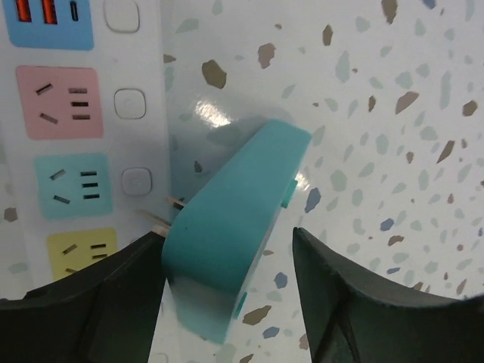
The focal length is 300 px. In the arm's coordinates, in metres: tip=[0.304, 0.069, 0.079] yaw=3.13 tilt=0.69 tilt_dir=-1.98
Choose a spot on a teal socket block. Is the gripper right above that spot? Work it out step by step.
Teal socket block: pixel (72, 181)
Spot straight below the gripper: (205, 199)
Offset right in the image ≈ -0.075 m
Offset up in the image ≈ 0.023 m
Image right, in the arm's axes = (cos(yaw), sin(yaw)) = (cos(3.13), sin(3.13)) = (-1.000, 0.012)
Image up, in the arm's axes = (-sin(yaw), cos(yaw)) = (-0.012, -1.000)
Move = offset right × image right + offset up × image up = -0.075 × (-1.000, 0.012) + 0.023 × (-0.012, -1.000) = (0.075, -0.024) m
Goal = tip + move = (0.304, 0.069) + (0.075, -0.024) = (0.379, 0.045) m
Distance to move = √(0.075² + (-0.024)²) = 0.079 m
Lined up (within 0.02 m)? 0.079 ≥ 0.02, so no
